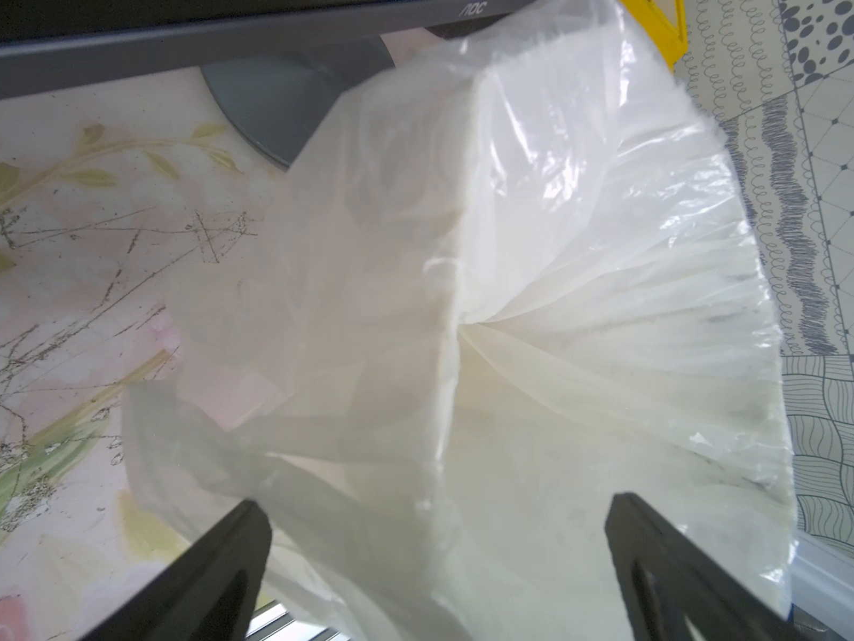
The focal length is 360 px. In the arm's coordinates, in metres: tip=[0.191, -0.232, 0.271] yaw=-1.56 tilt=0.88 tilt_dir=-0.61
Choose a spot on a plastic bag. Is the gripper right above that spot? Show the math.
Plastic bag: at (483, 343)
Where the gripper would land: (265, 435)
Error right in the picture: about 0.133 m
Error up in the picture: about 0.067 m
Picture right, in the arm's axes = (cos(yaw), sin(yaw)) = (cos(-1.56), sin(-1.56)) = (0.011, -1.000)
Picture up, in the arm's axes = (-sin(yaw), cos(yaw)) = (1.000, 0.011)
Move = error right * picture right + error up * picture up = 0.133 * (0.011, -1.000) + 0.067 * (1.000, 0.011) = (0.068, -0.132) m
Goal = tip + move = (0.191, -0.232) + (0.068, -0.132) = (0.259, -0.364) m
Distance to move = sqrt(0.068^2 + (-0.132)^2) = 0.148 m
Lined up (within 0.02 m)? 0.148 >= 0.02, so no
